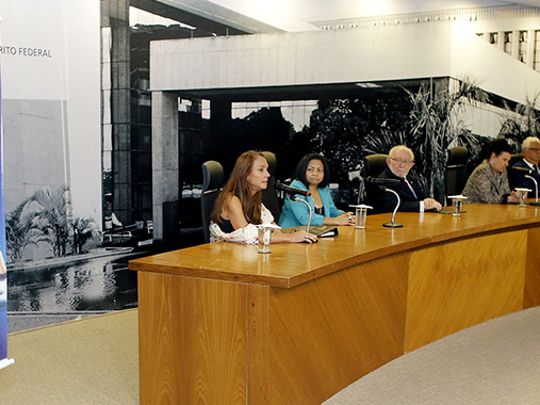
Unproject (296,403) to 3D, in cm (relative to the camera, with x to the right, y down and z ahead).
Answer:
(12, 93, 317)

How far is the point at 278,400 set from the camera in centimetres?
303

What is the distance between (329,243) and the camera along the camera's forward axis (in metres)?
3.88

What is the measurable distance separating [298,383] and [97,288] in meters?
2.65

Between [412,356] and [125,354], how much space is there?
5.89 feet

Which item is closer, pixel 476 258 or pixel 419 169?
pixel 476 258

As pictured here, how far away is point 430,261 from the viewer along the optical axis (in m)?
4.35

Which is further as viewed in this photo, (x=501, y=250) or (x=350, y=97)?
(x=350, y=97)

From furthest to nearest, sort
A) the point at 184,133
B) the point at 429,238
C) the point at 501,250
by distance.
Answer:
1. the point at 184,133
2. the point at 501,250
3. the point at 429,238

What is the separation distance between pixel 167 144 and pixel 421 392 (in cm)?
322

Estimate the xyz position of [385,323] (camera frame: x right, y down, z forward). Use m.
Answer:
(0.66, 0.70, 3.96)

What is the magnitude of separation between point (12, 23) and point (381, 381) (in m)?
3.36

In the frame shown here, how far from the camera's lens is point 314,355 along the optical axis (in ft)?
10.8

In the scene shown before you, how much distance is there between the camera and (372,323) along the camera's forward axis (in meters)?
3.82

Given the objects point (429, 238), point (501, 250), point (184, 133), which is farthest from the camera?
point (184, 133)

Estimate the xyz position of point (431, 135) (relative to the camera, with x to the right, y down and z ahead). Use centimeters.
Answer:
(167, -68, 717)

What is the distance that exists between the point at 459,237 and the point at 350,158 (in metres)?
2.53

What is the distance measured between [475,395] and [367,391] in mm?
558

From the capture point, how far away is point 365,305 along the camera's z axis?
375cm

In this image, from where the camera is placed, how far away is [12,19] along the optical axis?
467 cm

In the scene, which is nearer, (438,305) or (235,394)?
(235,394)

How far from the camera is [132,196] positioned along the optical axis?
5610 millimetres

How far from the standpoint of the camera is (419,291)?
428 centimetres
